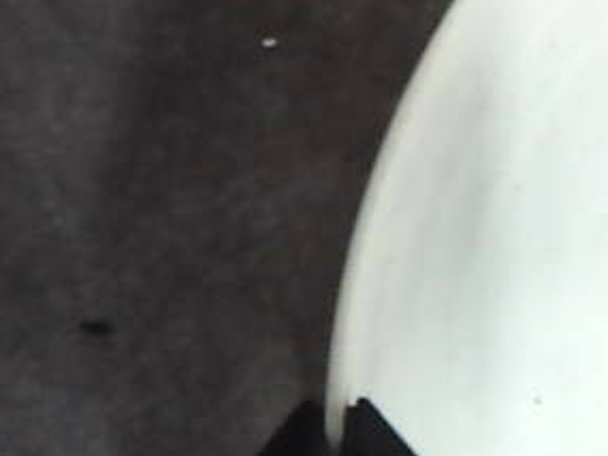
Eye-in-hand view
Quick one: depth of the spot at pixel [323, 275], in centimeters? 14.5 cm
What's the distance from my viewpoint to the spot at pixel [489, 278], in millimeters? 143 mm
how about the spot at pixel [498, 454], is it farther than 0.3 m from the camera no
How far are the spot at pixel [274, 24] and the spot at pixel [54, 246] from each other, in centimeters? 4.4 cm
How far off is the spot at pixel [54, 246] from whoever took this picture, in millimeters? 138 mm
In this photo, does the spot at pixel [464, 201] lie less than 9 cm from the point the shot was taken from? no
